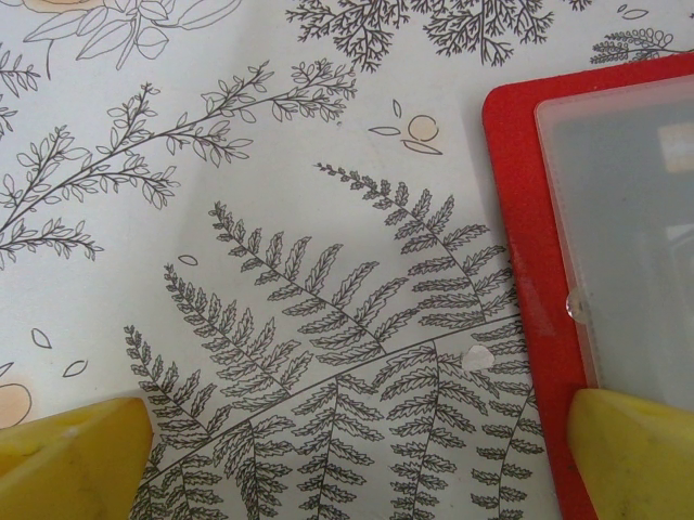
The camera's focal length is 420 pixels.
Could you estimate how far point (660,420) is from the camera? The depth is 7.3 cm.
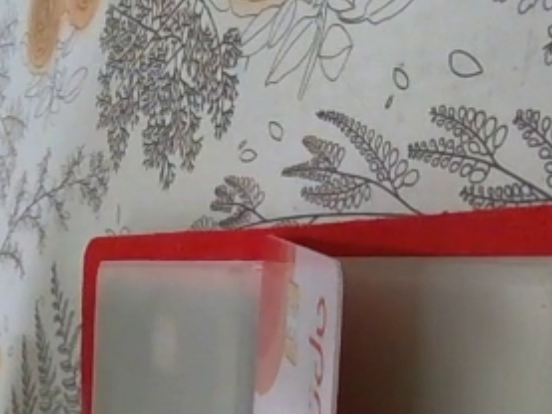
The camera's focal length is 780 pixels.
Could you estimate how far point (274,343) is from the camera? The depth is 11.5 cm.
